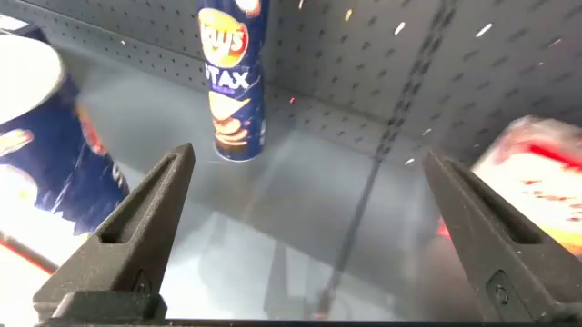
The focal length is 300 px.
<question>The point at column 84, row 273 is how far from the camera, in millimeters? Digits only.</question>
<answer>66</answer>
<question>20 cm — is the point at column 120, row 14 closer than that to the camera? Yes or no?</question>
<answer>No</answer>
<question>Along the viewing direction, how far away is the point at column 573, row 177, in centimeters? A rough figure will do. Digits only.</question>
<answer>23</answer>
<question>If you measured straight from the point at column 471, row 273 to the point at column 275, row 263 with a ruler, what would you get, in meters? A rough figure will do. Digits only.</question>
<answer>0.23</answer>
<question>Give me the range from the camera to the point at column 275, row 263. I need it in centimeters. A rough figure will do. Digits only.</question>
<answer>30</answer>
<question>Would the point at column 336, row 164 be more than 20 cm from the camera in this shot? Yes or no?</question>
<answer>Yes</answer>
